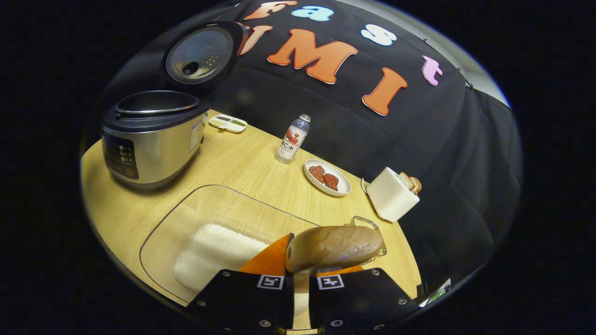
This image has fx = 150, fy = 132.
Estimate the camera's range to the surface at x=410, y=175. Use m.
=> 0.768
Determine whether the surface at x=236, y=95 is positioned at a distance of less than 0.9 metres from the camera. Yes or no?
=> yes
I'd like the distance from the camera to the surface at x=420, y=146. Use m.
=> 0.662
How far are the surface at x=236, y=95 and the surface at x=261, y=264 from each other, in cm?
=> 81.6
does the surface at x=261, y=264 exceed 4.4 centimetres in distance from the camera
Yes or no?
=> yes
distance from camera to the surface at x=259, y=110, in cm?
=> 68.5
